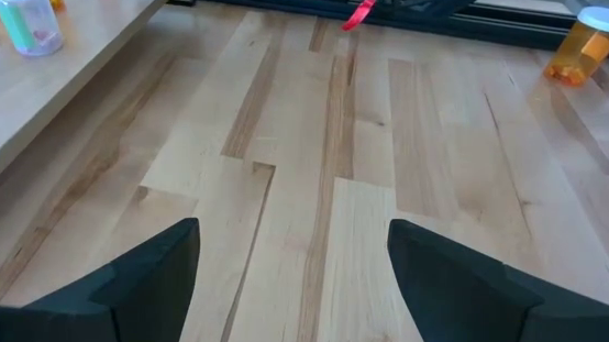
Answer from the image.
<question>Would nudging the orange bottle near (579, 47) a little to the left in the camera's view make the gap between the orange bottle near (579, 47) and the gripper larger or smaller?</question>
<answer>Smaller</answer>
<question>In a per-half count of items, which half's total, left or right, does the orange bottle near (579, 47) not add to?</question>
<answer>Left</answer>
